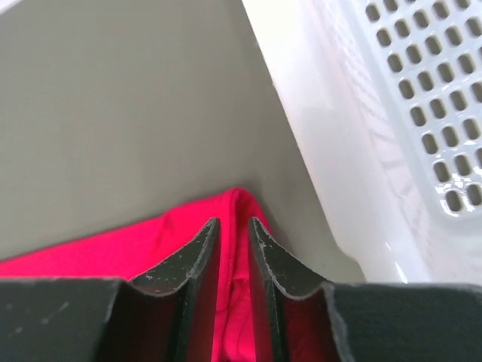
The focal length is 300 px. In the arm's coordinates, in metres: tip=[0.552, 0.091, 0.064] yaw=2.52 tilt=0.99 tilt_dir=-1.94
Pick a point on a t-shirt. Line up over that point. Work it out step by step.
T-shirt: at (113, 241)
Where the gripper would land: (257, 220)
Gap right in the image ≈ -0.113 m
Gap up in the image ≈ -0.019 m
Image right, in the arm's axes = (cos(yaw), sin(yaw)) = (cos(2.52), sin(2.52)) = (-0.813, 0.582)
Image up, in the arm's axes = (-sin(yaw), cos(yaw)) = (-0.582, -0.813)
Move = gap right * image right + gap up * image up = -0.113 * (-0.813, 0.582) + (-0.019) * (-0.582, -0.813) = (0.103, -0.050) m
New position = tip + move = (0.552, 0.091) + (0.103, -0.050) = (0.655, 0.041) m
Distance to move = sqrt(0.103^2 + (-0.050)^2) = 0.114 m
Lined up already (within 0.02 m)? 0.114 >= 0.02, so no
